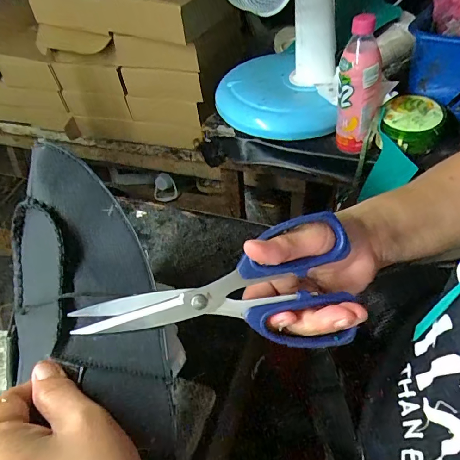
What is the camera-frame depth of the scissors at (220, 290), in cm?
24.8
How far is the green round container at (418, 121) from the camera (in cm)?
60.9
